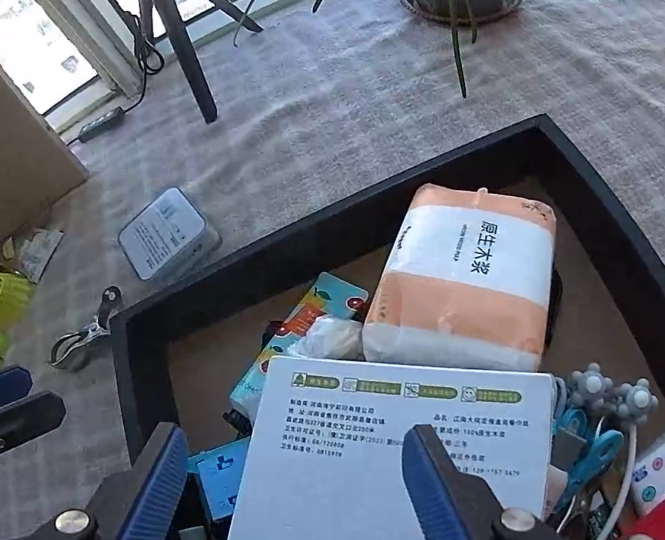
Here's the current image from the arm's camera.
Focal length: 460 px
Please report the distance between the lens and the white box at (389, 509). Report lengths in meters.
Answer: 0.150
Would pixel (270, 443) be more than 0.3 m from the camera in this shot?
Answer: Nope.
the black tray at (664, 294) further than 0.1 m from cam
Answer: Yep.
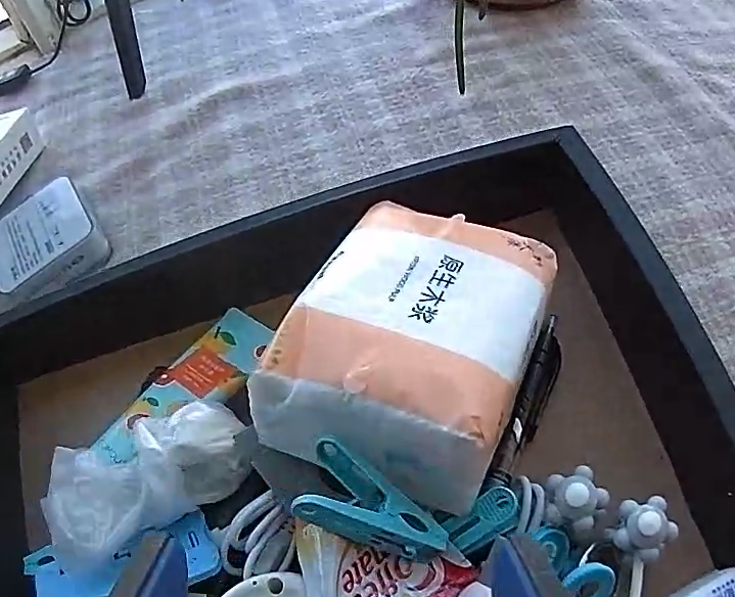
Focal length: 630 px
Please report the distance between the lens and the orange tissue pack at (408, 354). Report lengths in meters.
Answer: 0.197
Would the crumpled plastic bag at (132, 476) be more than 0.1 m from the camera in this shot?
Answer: Yep.
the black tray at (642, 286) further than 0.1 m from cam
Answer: Yep.
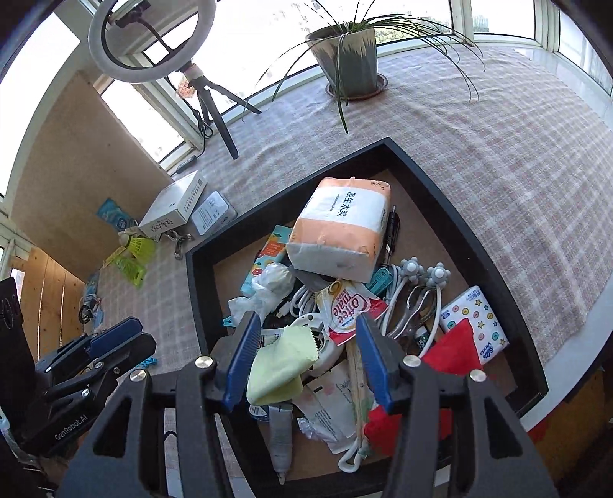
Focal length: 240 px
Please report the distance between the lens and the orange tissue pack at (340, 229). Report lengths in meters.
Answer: 0.205
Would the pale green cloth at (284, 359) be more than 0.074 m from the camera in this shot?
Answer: Yep.
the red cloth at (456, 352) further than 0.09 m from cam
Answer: Yep.
